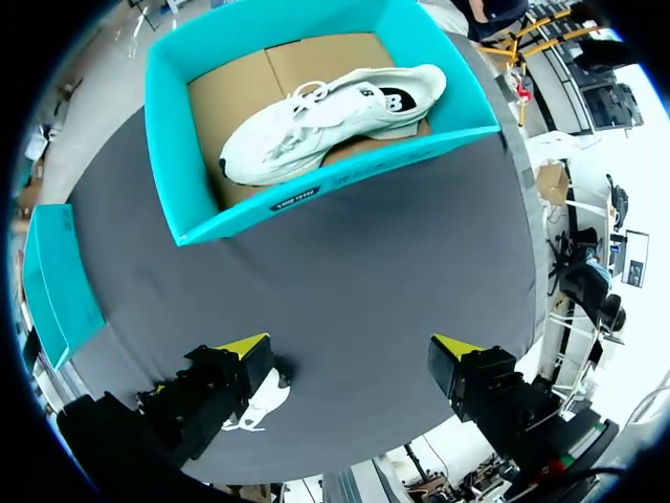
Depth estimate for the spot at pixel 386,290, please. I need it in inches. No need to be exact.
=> 13
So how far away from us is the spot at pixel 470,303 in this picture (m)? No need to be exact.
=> 0.39
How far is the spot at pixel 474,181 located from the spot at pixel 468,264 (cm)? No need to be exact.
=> 16
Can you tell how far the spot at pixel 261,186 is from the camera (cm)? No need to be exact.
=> 27
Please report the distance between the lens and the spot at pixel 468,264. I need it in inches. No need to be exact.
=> 15
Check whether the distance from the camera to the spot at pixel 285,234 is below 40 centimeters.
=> yes
